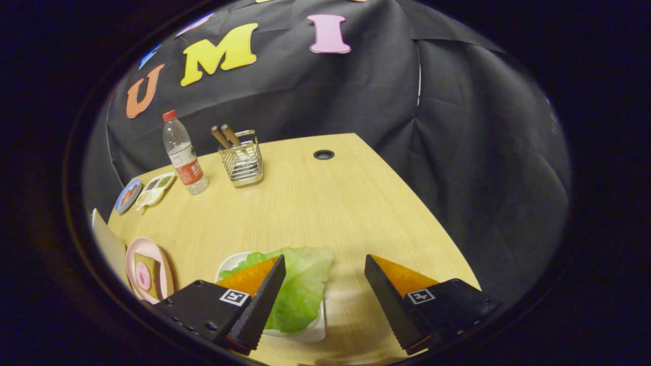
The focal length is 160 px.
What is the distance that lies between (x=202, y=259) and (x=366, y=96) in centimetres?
80.3

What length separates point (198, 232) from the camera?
8.69 inches

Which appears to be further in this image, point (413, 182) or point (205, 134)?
point (413, 182)

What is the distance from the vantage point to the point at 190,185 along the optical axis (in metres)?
0.293

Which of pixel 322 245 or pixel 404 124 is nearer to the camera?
pixel 322 245

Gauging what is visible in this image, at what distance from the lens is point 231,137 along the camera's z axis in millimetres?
236

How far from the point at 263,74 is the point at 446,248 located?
0.792 m

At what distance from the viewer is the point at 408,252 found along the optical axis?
203 mm

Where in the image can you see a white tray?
(312, 333)

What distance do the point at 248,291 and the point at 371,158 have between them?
0.420m

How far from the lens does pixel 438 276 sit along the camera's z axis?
15.9 cm

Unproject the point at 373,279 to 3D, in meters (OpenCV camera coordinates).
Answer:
(0.037, 0.091, 0.115)

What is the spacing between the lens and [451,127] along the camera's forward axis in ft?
1.505

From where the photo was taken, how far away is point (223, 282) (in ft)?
0.245

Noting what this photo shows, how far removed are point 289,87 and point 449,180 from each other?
0.767m

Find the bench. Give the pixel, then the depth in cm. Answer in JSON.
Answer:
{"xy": [325, 203], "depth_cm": 29.6}

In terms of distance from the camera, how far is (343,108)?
24.50 inches

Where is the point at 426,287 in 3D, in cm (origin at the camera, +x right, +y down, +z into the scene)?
(6.4, 7.6, 7.2)

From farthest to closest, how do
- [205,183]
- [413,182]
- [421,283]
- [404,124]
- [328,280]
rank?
[413,182], [404,124], [205,183], [328,280], [421,283]

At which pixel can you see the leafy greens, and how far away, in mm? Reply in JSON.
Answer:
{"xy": [299, 284], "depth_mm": 155}
